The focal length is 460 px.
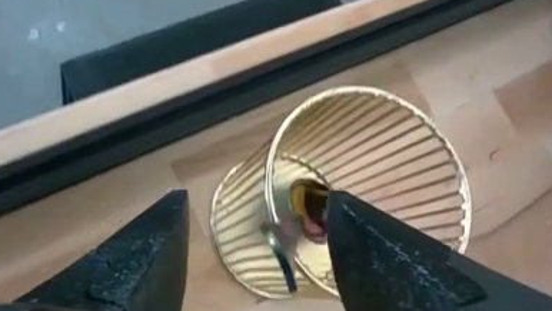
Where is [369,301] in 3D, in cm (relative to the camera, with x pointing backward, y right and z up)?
(-8.6, 1.6, -2.6)

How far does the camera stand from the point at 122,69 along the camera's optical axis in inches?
23.12

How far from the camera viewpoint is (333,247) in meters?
0.103

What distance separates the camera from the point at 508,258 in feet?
1.021

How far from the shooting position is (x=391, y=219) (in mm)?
92

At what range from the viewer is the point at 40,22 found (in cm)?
108.3

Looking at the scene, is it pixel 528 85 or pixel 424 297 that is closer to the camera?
pixel 424 297

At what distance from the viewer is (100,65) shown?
0.586 meters

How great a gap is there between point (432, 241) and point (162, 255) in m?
0.045

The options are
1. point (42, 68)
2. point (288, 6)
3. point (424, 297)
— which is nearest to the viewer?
point (424, 297)

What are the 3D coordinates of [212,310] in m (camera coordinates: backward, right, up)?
(-0.243, -0.034, -0.080)

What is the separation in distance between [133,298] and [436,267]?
0.144ft

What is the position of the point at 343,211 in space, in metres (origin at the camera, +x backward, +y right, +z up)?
(-0.097, 0.013, -0.011)

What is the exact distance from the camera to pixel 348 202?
100mm

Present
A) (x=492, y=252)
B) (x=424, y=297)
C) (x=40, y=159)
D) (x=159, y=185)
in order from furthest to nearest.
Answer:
(x=492, y=252) → (x=159, y=185) → (x=40, y=159) → (x=424, y=297)

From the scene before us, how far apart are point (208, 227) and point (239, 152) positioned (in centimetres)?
4.7

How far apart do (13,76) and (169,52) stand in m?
0.641

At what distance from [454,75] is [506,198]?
8.9cm

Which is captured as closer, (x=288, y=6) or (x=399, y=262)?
(x=399, y=262)

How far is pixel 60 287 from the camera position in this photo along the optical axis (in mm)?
60

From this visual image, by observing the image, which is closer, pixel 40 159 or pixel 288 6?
pixel 40 159

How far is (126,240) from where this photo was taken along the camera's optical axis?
77 millimetres

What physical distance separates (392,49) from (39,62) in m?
1.001
